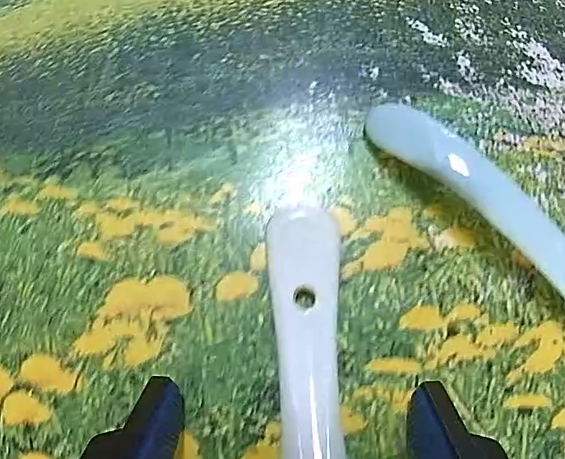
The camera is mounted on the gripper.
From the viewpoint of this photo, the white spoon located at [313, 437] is 0.113 meters away.
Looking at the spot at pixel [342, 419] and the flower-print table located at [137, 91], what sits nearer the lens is the spot at pixel [342, 419].
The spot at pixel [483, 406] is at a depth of 0.119 meters.
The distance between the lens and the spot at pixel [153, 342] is 0.126 meters.
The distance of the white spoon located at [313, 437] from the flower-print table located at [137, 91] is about 0.108 meters.
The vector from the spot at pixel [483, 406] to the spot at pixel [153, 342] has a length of 0.088 meters.
